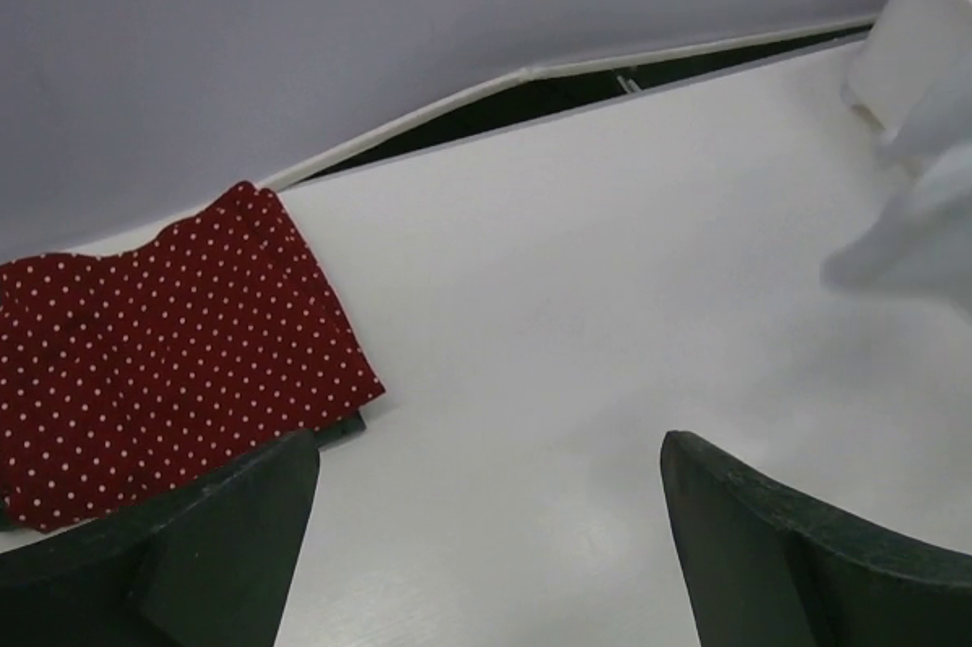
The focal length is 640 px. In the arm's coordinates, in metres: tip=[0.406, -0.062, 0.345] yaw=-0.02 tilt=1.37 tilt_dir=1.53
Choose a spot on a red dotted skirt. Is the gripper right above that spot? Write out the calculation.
Red dotted skirt: pixel (151, 355)
Where the gripper would land: (461, 610)
Offset right in the picture: about -0.223 m
Offset up in the picture: about 0.161 m
Picture right, in the arm's axes = (cos(yaw), sin(yaw)) = (cos(-0.02), sin(-0.02)) = (1.000, -0.020)
Picture up, in the arm's axes = (-sin(yaw), cos(yaw)) = (0.020, 1.000)
Move = offset right * picture right + offset up * picture up = -0.223 * (1.000, -0.020) + 0.161 * (0.020, 1.000) = (-0.220, 0.165) m
Target = tip + move = (0.406, -0.062) + (-0.220, 0.165) = (0.186, 0.103) m
Length of the move = sqrt((-0.220)^2 + 0.165^2) = 0.275 m
Lined up (within 0.02 m)? 0.275 >= 0.02, so no
